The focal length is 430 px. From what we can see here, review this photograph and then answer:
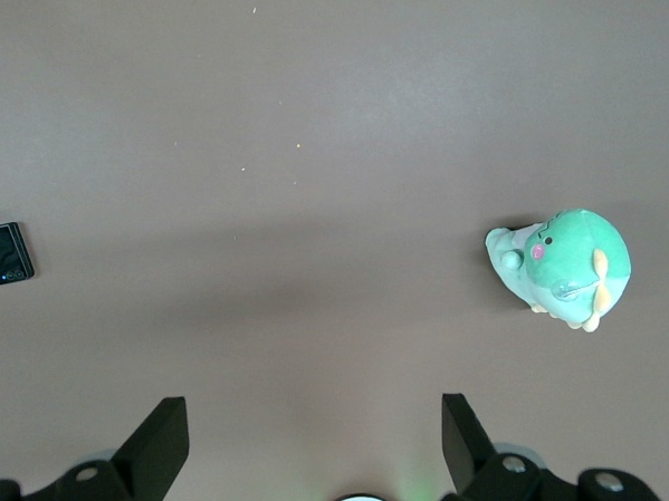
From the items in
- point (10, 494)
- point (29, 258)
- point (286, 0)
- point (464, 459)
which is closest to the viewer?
point (10, 494)

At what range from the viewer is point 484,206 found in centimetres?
59.6

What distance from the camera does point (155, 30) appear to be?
1.832 feet

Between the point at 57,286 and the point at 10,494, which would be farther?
the point at 57,286

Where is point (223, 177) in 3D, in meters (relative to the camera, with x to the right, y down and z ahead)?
(-0.152, -0.100, 0.599)

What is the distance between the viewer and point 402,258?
61.6 cm

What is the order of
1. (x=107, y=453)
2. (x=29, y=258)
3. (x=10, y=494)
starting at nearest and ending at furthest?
1. (x=10, y=494)
2. (x=29, y=258)
3. (x=107, y=453)

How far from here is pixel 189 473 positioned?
0.707 metres

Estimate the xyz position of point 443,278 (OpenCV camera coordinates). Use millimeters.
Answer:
(158, 40, 620)

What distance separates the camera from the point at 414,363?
0.651m

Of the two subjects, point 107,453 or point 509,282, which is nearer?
point 509,282

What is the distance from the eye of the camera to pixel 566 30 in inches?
21.32

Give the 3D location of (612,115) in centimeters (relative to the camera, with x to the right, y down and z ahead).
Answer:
(37.1, -18.0, 56.2)

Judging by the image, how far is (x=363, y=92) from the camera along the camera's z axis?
56.7cm

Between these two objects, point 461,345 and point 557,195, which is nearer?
point 557,195

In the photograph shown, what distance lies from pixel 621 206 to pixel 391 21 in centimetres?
40.4

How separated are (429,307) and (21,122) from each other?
0.622m

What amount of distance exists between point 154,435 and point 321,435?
60.8 centimetres

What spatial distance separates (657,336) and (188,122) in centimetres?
74.4

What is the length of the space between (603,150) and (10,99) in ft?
2.637

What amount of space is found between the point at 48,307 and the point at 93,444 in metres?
0.237

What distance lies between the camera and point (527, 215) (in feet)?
1.956

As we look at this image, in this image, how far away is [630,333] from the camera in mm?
629
